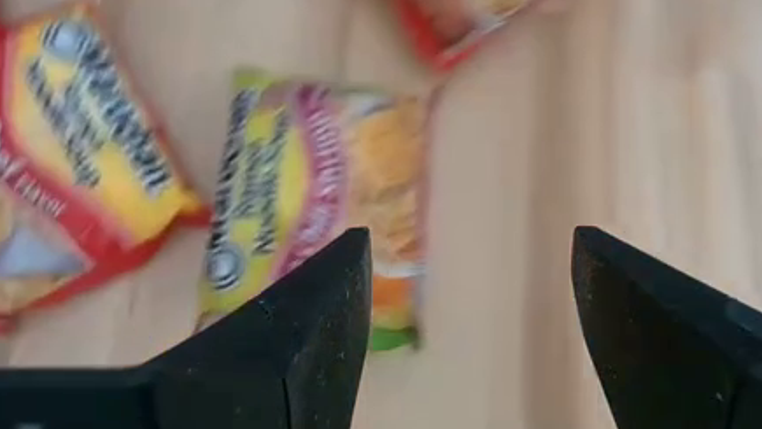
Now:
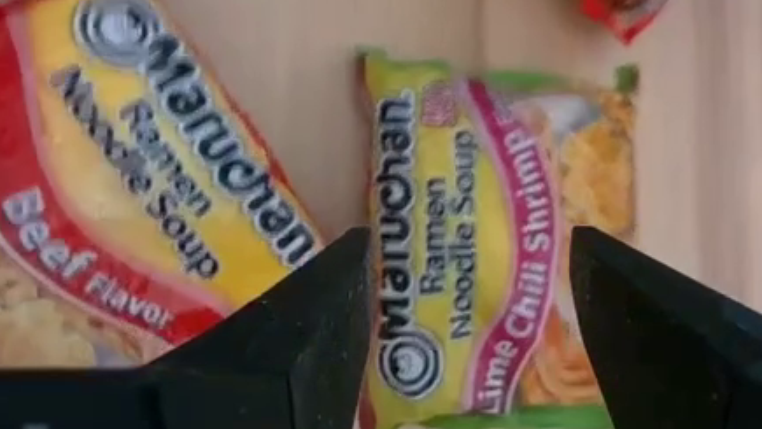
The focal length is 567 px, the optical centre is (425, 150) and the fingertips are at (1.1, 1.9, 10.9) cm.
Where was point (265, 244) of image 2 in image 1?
[133, 172]
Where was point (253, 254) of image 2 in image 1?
[123, 177]
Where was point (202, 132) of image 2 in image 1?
[110, 102]
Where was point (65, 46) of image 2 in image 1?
[35, 48]
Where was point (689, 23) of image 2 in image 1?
[527, 64]
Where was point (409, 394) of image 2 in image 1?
[218, 288]
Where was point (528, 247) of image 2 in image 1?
[320, 191]
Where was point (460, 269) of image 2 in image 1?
[265, 202]
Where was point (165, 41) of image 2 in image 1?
[94, 49]
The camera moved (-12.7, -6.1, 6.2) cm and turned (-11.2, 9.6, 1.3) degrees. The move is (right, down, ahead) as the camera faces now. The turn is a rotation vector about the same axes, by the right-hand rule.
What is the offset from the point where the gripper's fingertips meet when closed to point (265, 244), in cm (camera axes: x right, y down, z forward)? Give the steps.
Same point in image 1: (133, 172)
Lens distortion: small
Corrected for the turn = (133, 172) rotated by (11.2, -9.6, -1.3) degrees = (-5, 65)
Disparity in x = -5 - 265 = -270 px
Pixels from centre = -5 - 425 = -430 px
Depth = (focal length * move right - pixels from centre * move ahead) / disparity = (567 * (-12.7) - (-430) * 6.2) / (-270) = (-7200.9 - (-2666)) / (-270) = -4534.9 / (-270) = 16.8 cm
Right of the camera = (x - centre x) * depth / focal length = (265 - 425) * 16.8 / 567 = -4.7 cm
Down from the camera = (y - centre y) * depth / focal length = (244 - 150) * 16.8 / 567 = 2.8 cm
Offset = (right, down, depth) - fingertips = (-4.7, 2.8, 16.8) - (1.1, 1.9, 10.9) = (-5.8, 0.9, 5.9) cm
Would the fingertips close on that exact spot? no
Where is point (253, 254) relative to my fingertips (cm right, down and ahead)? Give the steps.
Same point in image 1: (123, 177)
Lens distortion: small
Corrected for the turn = (123, 177) rotated by (11.2, -9.6, -1.3) degrees = (-17, 71)
Disparity in x = -17 - 253 = -270 px
Pixels from centre = -17 - 425 = -442 px
Depth = (focal length * move right - pixels from centre * move ahead) / disparity = (567 * (-12.7) - (-442) * 6.2) / (-270) = (-7200.9 - (-2740.4)) / (-270) = -4460.5 / (-270) = 16.5 cm
Right of the camera = (x - centre x) * depth / focal length = (253 - 425) * 16.5 / 567 = -5.0 cm
Down from the camera = (y - centre y) * depth / focal length = (254 - 150) * 16.5 / 567 = 3.0 cm
Offset = (right, down, depth) - fingertips = (-5.0, 3.0, 16.5) - (1.1, 1.9, 10.9) = (-6.1, 1.1, 5.6) cm
Would the fingertips close on that exact spot? no
